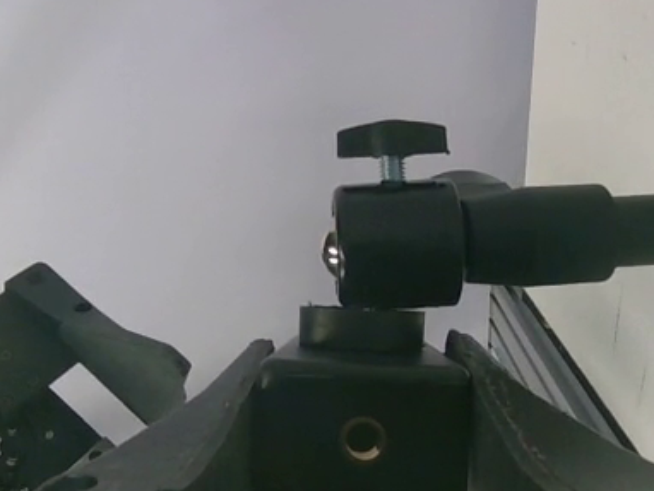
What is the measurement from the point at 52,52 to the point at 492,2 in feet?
1.295

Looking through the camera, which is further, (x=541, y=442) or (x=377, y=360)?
(x=377, y=360)

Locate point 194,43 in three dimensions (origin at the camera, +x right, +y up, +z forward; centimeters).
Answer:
(-11.8, 18.0, 61.0)

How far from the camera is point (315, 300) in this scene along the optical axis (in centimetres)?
70.4

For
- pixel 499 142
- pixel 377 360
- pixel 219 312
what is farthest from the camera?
pixel 219 312

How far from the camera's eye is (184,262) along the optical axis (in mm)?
686

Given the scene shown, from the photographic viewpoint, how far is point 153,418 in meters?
0.296

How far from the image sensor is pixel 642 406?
369mm

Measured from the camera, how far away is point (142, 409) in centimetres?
29.8

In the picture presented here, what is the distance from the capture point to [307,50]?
614mm

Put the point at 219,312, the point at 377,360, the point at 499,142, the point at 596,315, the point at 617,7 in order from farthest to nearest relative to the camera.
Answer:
the point at 219,312
the point at 499,142
the point at 596,315
the point at 617,7
the point at 377,360

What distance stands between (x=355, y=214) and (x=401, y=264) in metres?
0.014

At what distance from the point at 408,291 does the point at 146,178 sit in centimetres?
56.0

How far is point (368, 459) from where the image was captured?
0.108 meters

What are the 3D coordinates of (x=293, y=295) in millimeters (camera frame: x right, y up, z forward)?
(-34, -52, 703)

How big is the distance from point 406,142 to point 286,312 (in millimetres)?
580

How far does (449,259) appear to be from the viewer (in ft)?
0.429

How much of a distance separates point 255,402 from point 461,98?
0.565m

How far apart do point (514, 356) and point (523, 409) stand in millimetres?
565

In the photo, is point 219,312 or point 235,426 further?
point 219,312

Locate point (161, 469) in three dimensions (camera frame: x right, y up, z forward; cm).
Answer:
(-1.9, -2.6, 7.7)

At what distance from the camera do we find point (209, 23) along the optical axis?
1.984ft

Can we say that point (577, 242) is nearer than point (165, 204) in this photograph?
Yes
